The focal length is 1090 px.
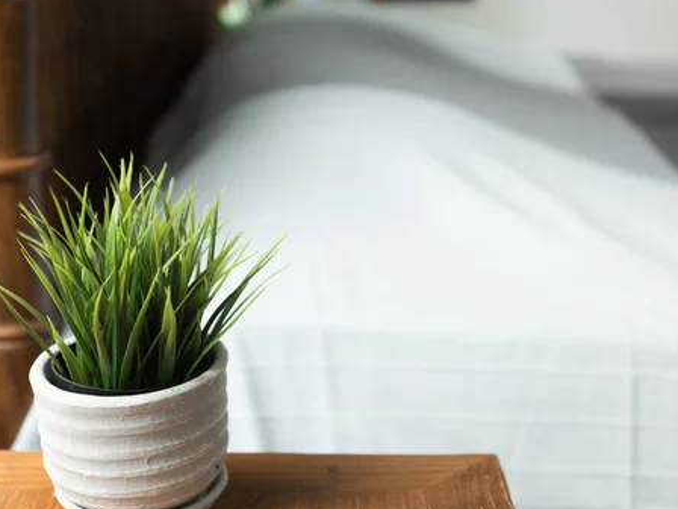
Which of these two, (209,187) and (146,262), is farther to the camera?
(209,187)

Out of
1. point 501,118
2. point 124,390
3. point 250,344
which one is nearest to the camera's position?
point 124,390

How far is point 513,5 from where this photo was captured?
3814 mm

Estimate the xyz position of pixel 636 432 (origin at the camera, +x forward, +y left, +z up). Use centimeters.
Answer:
(96, -26, -16)

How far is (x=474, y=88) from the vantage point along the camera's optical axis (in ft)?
5.29

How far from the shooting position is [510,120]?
1.47 m

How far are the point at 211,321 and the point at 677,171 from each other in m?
0.88

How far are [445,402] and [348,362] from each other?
93mm

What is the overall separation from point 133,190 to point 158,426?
2.74 ft

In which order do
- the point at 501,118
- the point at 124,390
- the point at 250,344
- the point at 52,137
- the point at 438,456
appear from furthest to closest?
the point at 501,118
the point at 52,137
the point at 250,344
the point at 438,456
the point at 124,390

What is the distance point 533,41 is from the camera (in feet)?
12.7

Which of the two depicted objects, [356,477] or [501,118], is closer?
[356,477]

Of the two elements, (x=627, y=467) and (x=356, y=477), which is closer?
(x=356, y=477)

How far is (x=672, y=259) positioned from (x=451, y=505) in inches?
19.3

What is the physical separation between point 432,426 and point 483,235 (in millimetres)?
199

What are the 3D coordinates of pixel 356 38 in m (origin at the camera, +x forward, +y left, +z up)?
(1.66, -0.03, 0.33)

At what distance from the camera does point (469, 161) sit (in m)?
1.18

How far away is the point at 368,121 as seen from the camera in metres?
1.20

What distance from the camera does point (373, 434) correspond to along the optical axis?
3.16ft

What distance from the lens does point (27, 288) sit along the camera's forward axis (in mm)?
914

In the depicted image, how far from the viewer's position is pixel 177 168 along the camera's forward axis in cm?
125

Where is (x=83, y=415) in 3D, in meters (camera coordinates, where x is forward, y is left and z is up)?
(0.59, 0.14, -0.09)

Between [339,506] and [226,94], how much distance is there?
2.82 feet
